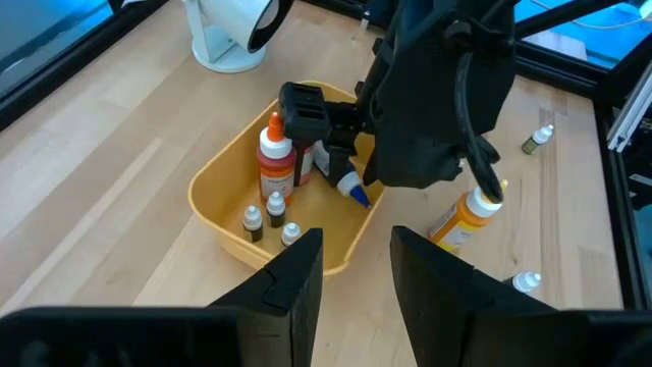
Is the pointing axis of your fingers within 5 centimetres of the red-capped bottle located at (273, 164)? Reply YES or NO.
NO
Fingertips to the orange tray located at (219, 208): how far? Tell me briefly.
Measured from the fingertips, the orange tray located at (219, 208) is 23.4 centimetres away.
